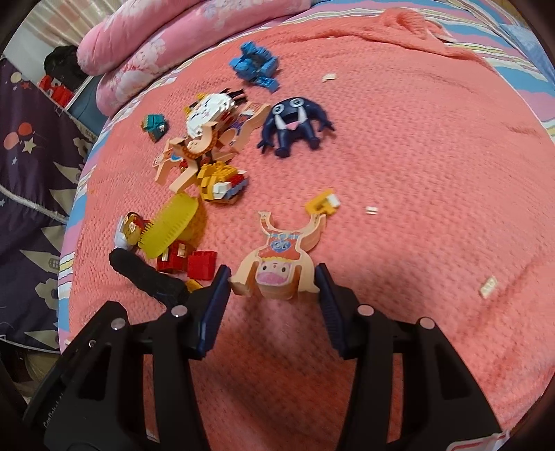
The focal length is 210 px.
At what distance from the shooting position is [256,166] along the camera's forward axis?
20.4 cm

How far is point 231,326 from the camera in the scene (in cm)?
14.3

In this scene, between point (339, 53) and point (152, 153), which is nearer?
point (339, 53)

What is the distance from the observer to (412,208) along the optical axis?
13.3 centimetres

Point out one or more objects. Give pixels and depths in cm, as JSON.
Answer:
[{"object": "blue brick toy", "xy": [257, 66], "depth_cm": 24.1}, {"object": "teal toy", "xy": [155, 127], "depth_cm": 28.6}, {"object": "dark blue monster toy", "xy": [295, 125], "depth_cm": 18.4}, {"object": "coral blanket", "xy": [416, 173], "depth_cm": 14.1}]

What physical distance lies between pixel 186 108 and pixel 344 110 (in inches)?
7.09

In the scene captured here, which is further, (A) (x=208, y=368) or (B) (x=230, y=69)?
(B) (x=230, y=69)

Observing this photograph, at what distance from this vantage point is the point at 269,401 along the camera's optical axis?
0.103 metres

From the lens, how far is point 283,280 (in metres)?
0.109

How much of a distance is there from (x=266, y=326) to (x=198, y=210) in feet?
0.387

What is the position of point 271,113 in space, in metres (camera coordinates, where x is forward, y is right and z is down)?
(0.201, -0.003, -0.108)

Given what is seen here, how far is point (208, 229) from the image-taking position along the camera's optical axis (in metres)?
0.192

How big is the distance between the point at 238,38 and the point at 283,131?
0.417 m

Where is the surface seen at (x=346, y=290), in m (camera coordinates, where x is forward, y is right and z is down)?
(0.089, 0.032, 0.032)

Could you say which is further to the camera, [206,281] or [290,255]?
[206,281]

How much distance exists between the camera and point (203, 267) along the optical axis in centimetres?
16.8

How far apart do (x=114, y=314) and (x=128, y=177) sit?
0.280 meters

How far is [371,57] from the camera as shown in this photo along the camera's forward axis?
20.7 centimetres
